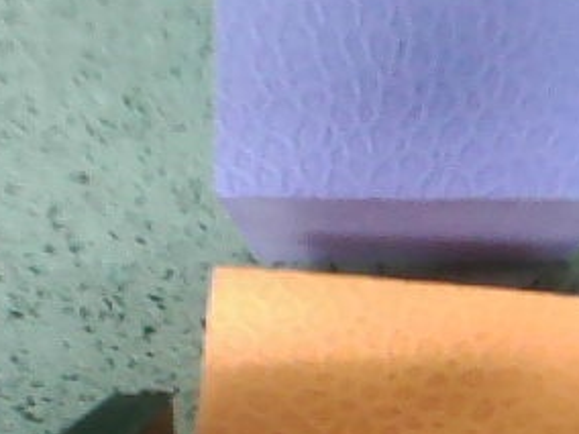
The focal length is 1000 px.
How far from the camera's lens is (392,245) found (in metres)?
0.173

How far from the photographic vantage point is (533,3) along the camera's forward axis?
13.9 centimetres

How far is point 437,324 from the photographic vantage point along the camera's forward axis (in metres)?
0.133

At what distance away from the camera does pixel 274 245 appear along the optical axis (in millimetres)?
178

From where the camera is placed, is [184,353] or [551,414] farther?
[184,353]

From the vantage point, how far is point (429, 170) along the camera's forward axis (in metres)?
0.137

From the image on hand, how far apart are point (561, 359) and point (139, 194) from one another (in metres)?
0.098

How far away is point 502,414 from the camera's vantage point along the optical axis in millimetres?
130

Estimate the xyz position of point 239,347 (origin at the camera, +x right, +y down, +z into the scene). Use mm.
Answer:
(-7, 17, 135)

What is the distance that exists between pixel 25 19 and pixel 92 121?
0.081 ft

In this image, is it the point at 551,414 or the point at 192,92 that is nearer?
the point at 551,414

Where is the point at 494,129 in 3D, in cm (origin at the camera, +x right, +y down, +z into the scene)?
(2.8, -1.2, 13.7)

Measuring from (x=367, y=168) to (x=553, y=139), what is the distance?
2.6 centimetres

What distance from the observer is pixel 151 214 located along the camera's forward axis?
0.654 feet

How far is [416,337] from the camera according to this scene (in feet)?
0.436

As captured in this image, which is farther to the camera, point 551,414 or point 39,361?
point 39,361

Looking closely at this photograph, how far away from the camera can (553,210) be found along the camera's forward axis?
0.143 m

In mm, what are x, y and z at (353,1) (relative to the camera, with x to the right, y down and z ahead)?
(9, -31, 142)
